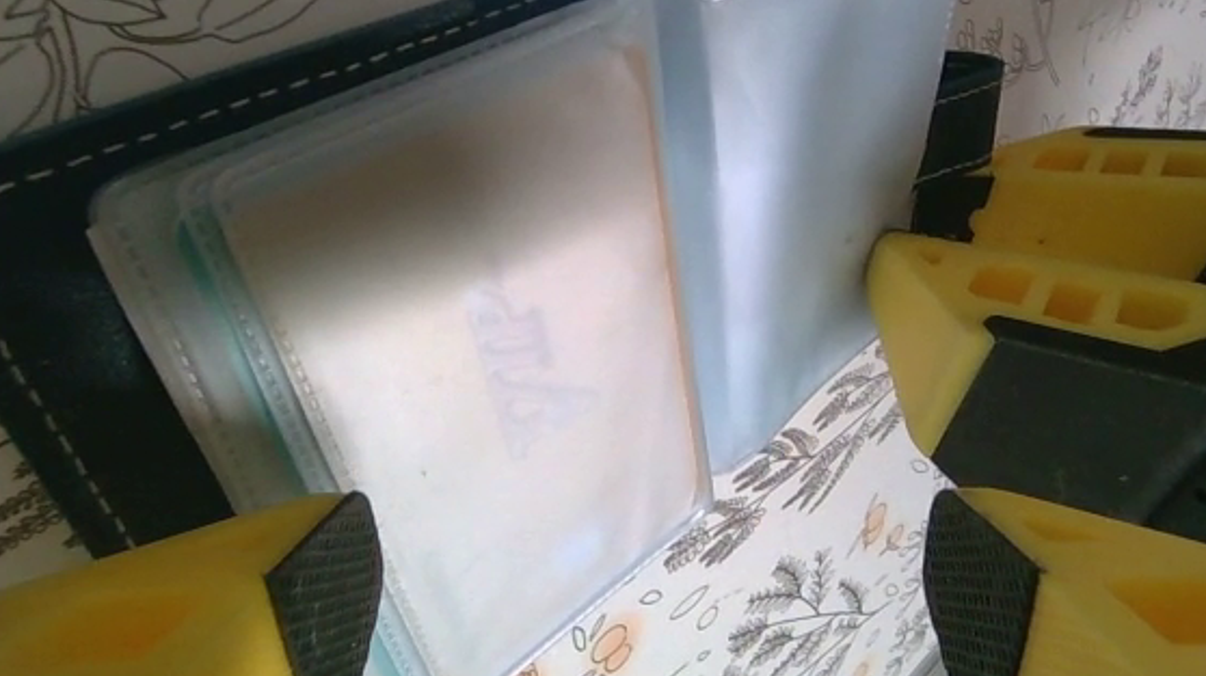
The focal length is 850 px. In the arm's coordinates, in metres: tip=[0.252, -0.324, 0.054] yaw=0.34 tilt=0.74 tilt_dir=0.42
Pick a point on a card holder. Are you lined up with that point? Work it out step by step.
Card holder: at (24, 329)
Spot straight below the gripper: (524, 432)
Error right in the image ≈ -0.048 m
Error up in the image ≈ 0.031 m
Image right, in the arm's axes = (cos(yaw), sin(yaw)) = (cos(0.34), sin(0.34)) = (0.943, 0.333)
Image up, in the arm's axes = (-sin(yaw), cos(yaw)) = (-0.333, 0.943)
Move = error right × image right + error up × image up = -0.048 × (0.943, 0.333) + 0.031 × (-0.333, 0.943) = (-0.056, 0.013) m
Target = tip + move = (0.252, -0.324) + (-0.056, 0.013) = (0.196, -0.311) m
Distance to move = √((-0.056)² + 0.013²) = 0.057 m
Lined up (within 0.02 m)? 0.057 ≥ 0.02, so no
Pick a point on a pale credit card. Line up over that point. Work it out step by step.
Pale credit card: at (459, 329)
Spot straight below the gripper: (524, 432)
Error right in the image ≈ -0.009 m
Error up in the image ≈ 0.019 m
Image right, in the arm's axes = (cos(yaw), sin(yaw)) = (cos(0.34), sin(0.34)) = (0.943, 0.333)
Image up, in the arm's axes = (-sin(yaw), cos(yaw)) = (-0.333, 0.943)
Move = error right × image right + error up × image up = -0.009 × (0.943, 0.333) + 0.019 × (-0.333, 0.943) = (-0.015, 0.015) m
Target = tip + move = (0.252, -0.324) + (-0.015, 0.015) = (0.237, -0.309) m
Distance to move = √((-0.015)² + 0.015²) = 0.021 m
Already lined up (within 0.02 m)? 0.021 ≥ 0.02, so no
